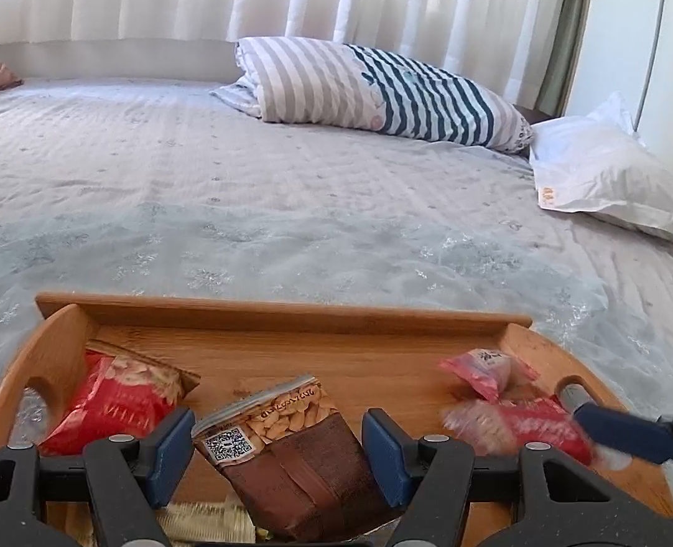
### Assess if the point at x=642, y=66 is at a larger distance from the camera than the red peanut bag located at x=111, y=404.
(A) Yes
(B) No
A

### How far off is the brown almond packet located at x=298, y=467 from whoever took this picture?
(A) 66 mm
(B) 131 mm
B

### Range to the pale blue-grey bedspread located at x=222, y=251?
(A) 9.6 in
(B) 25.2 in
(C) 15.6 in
C

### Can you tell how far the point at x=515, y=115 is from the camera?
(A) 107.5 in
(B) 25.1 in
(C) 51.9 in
C

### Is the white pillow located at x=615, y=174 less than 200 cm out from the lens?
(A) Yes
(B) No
A

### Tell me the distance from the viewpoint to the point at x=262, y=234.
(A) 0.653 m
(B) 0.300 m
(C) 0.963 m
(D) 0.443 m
D

